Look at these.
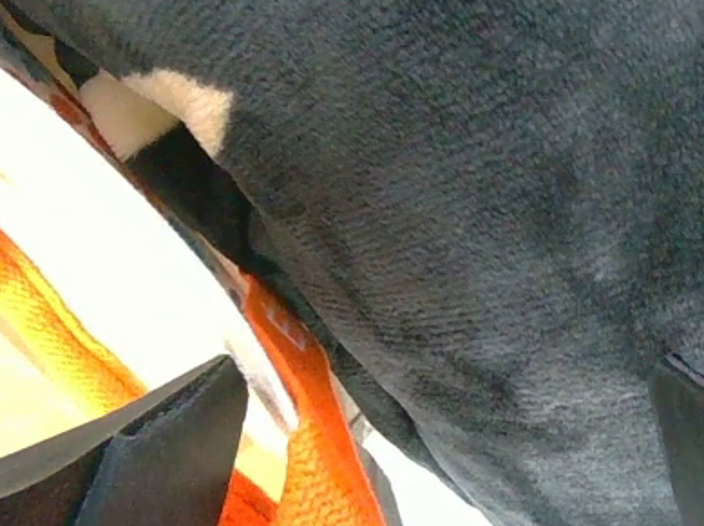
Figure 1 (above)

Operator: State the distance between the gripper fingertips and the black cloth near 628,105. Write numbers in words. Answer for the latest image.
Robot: Six centimetres
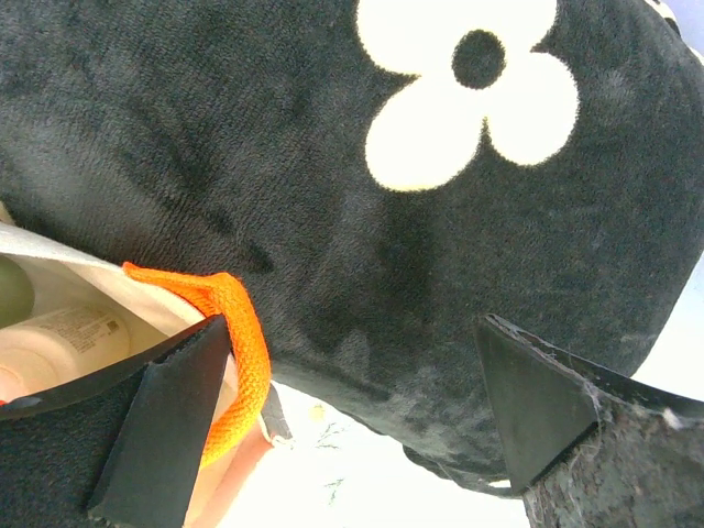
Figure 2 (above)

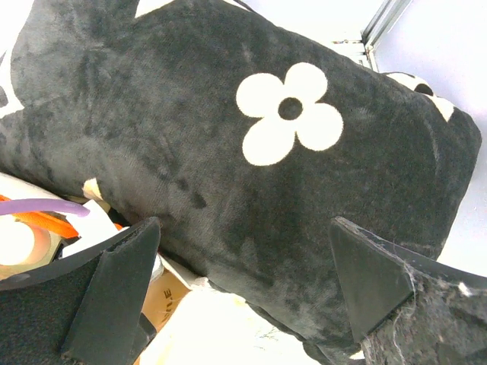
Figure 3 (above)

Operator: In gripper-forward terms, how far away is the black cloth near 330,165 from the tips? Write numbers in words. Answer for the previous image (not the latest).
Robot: Six centimetres
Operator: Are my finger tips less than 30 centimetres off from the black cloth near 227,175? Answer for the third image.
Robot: Yes
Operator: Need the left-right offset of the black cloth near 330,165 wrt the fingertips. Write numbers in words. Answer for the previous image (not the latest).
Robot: Left by one centimetre
